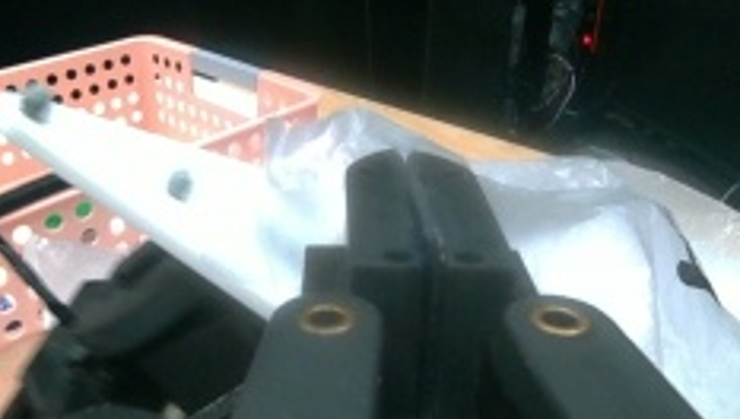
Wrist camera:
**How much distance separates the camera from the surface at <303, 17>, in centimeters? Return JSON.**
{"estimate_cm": 149.5}

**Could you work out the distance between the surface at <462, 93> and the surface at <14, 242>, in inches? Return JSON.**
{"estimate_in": 55.9}

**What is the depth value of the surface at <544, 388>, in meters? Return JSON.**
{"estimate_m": 0.063}

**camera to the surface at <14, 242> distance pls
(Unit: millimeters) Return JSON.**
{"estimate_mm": 304}

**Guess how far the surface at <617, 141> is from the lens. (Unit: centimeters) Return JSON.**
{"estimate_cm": 196.8}

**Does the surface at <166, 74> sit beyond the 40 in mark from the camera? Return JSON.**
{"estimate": false}

